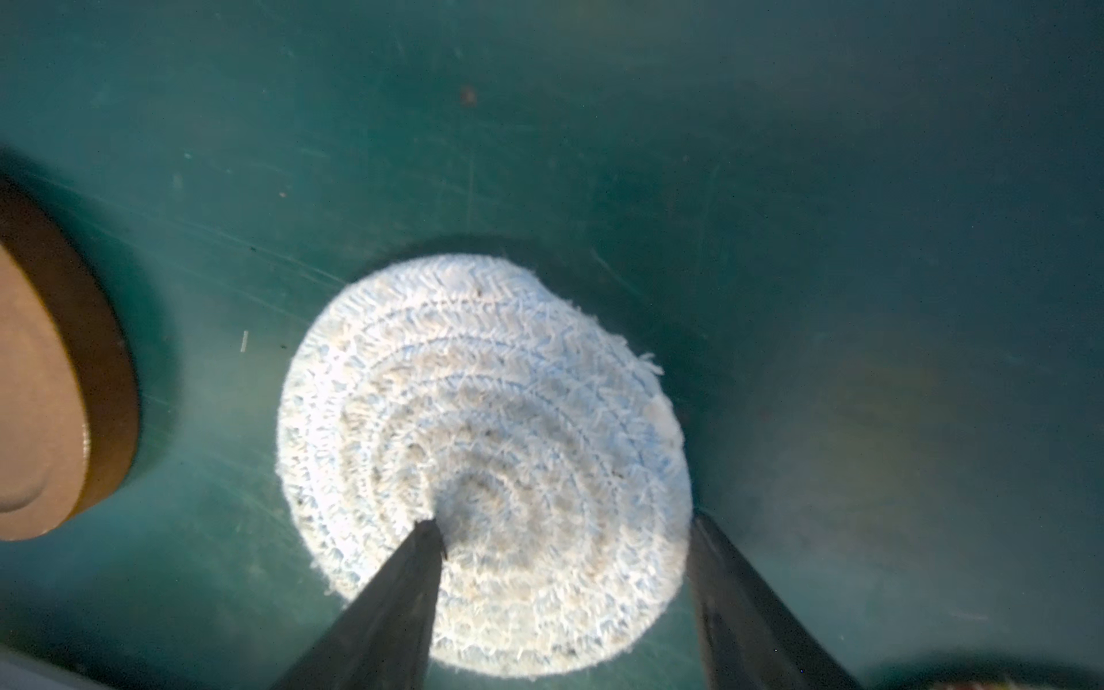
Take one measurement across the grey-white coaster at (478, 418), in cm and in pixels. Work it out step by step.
Real span: about 10.5 cm
Opposite edges: (302, 342), (673, 598)
Span in pixels = sqrt((673 - 302)^2 + (598 - 342)^2) = 451 px
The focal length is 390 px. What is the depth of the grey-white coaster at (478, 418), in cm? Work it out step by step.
Distance from the camera = focal length * real span / span in pixels = 390 * 10.5 / 451 = 9.1 cm
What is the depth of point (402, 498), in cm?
9.6
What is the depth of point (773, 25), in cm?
6.7
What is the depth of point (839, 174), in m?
0.07
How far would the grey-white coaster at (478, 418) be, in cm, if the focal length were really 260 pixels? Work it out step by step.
Distance from the camera = focal length * real span / span in pixels = 260 * 10.5 / 451 = 6.1 cm
